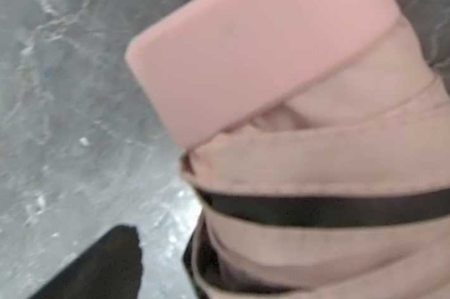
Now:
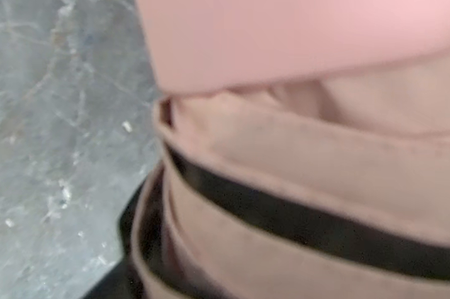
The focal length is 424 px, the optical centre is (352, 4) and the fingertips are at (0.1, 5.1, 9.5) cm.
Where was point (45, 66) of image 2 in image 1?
[15, 97]
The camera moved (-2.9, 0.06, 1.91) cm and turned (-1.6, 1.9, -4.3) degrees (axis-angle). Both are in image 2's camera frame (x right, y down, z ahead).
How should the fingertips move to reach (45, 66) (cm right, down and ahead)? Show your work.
Match in image 1: (15, 97)
Lens distortion: small
Without the rotation = (15, 97) rotated by (1.6, -1.9, 4.3) degrees = (-13, 61)
Parallax in x = -13 - 45 = -58 px
Pixels from centre = -13 - 352 = -365 px
Depth = (focal length * move right - pixels from centre * move ahead) / parallax = (424 * (-2.9) - (-365) * 1.91) / (-58) = (-1229.6 - (-697.15)) / (-58) = -532.45 / (-58) = 9.2 cm
Right of the camera = (x - centre x) * depth / focal length = (45 - 352) * 9.2 / 424 = -6.7 cm
Down from the camera = (y - centre y) * depth / focal length = (66 - 4) * 9.2 / 424 = 1.3 cm
From the fingertips = (right, down, depth) - fingertips = (-6.7, 1.3, 9.2) - (0.1, 5.1, 9.5) = (-6.8, -3.8, -0.3) cm
Between the fingers? no
